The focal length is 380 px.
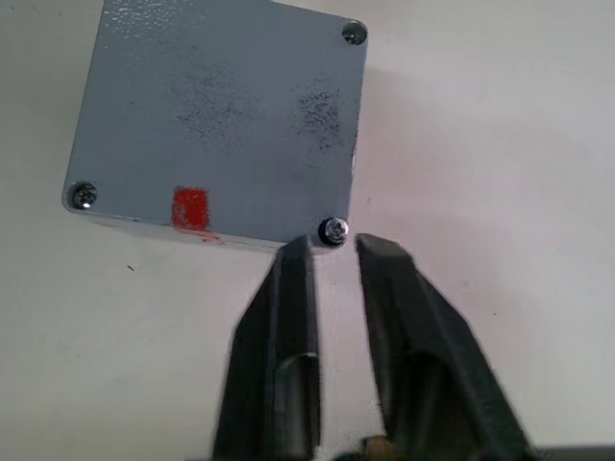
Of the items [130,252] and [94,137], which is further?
[130,252]

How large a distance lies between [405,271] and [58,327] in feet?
0.451

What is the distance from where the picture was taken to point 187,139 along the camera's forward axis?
0.108m

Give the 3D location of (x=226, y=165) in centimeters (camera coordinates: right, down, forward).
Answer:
(-2.3, -1.8, 10.9)

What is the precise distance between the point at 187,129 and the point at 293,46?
4.2cm

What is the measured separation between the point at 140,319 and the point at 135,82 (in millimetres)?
88

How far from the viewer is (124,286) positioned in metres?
0.148

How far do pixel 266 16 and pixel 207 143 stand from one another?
0.045 meters

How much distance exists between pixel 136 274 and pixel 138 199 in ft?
0.182

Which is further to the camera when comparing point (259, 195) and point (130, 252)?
point (130, 252)

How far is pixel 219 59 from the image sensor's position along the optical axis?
0.369 ft

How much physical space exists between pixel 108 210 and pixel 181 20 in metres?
0.061

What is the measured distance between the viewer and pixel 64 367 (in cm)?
14.2

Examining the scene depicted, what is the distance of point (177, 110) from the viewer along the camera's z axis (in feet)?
0.358

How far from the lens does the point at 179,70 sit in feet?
0.362

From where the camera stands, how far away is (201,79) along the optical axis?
0.364 ft

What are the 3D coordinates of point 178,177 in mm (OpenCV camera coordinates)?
(-37, -14, 107)

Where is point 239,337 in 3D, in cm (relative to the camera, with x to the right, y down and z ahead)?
(-1.2, 2.0, 6.9)

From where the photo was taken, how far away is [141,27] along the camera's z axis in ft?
0.362

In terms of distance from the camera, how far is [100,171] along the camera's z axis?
105 millimetres
